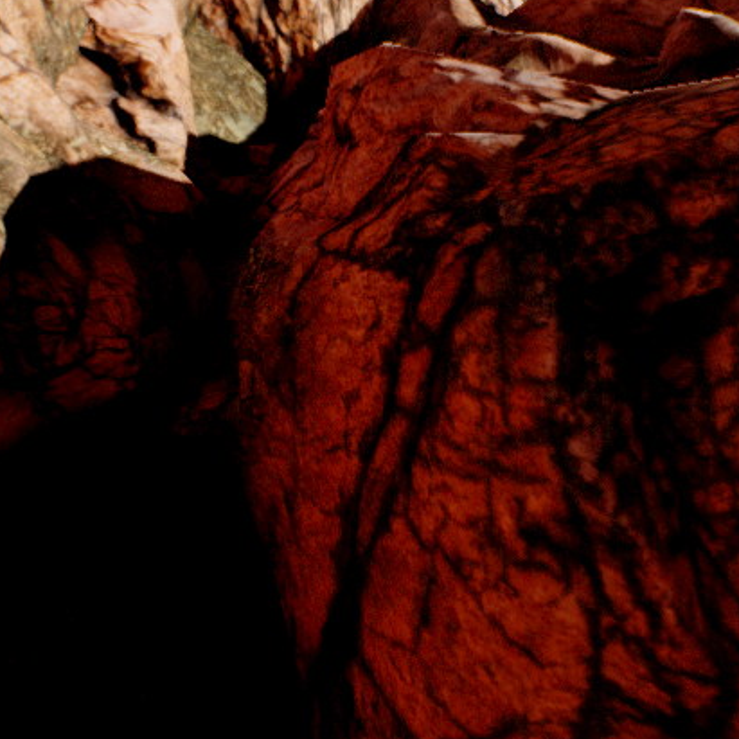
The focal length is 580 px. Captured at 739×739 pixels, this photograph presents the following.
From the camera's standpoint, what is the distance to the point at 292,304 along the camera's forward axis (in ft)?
35.5

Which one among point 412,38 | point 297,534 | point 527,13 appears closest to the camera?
point 297,534

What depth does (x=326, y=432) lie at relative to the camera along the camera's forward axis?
32.4ft

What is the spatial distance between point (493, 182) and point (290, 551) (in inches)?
293

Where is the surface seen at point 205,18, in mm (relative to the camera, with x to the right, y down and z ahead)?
(-6828, -14603, 22357)

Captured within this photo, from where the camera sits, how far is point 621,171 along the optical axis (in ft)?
22.8

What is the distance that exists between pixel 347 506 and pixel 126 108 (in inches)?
556

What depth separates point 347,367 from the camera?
9373 millimetres

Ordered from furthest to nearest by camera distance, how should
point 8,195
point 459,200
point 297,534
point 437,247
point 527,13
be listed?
point 527,13
point 8,195
point 297,534
point 459,200
point 437,247

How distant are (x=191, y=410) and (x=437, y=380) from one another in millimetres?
7034

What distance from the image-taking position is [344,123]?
12.2 m

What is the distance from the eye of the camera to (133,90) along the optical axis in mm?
16703

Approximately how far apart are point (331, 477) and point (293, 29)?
21.7 meters

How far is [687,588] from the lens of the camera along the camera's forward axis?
19.3ft

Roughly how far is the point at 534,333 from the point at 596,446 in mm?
1416

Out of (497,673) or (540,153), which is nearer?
(497,673)

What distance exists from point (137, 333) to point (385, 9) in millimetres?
24139

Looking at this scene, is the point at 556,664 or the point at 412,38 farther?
the point at 412,38

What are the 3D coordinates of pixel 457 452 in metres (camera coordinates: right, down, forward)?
(1.09, 0.98, 7.26)

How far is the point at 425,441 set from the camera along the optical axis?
792 cm

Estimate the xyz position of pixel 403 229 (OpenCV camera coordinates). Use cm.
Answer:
(54, -222, 881)

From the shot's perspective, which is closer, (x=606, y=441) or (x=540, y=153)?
(x=606, y=441)

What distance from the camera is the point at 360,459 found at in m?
8.95
